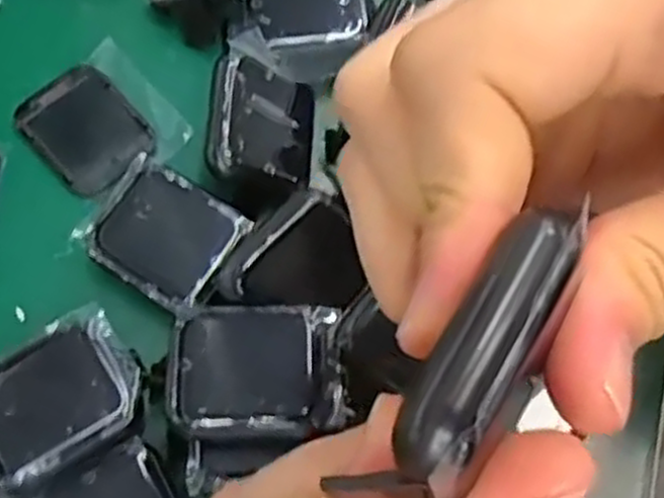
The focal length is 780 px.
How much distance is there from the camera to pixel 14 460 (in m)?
0.198

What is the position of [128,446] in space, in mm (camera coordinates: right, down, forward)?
(-55, 54, 208)

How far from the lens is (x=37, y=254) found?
239 mm

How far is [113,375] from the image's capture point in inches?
8.36

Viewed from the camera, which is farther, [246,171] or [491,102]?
[246,171]

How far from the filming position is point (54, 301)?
235mm

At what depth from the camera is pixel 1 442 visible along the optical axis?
0.199m

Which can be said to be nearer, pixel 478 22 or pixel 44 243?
pixel 478 22

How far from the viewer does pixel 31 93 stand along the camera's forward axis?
0.838 ft

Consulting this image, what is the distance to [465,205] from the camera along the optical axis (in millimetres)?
109

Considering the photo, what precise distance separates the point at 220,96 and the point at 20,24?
8.2cm

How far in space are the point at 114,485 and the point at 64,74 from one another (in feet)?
0.448

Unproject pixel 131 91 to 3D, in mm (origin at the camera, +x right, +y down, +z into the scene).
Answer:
(-67, -52, 259)

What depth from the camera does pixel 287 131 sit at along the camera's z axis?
0.804 feet

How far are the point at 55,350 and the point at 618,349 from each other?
6.06 inches

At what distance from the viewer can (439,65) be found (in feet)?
0.355

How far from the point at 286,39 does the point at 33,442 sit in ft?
0.469

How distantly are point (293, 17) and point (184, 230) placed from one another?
8.0cm

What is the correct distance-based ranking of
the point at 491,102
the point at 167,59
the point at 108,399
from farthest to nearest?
the point at 167,59 → the point at 108,399 → the point at 491,102

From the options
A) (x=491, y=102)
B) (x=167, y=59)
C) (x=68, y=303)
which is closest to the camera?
(x=491, y=102)

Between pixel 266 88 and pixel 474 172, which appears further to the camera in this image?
pixel 266 88

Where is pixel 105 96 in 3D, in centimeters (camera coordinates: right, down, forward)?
(-7.5, -5.0, 25.8)

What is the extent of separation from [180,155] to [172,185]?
0.070 feet
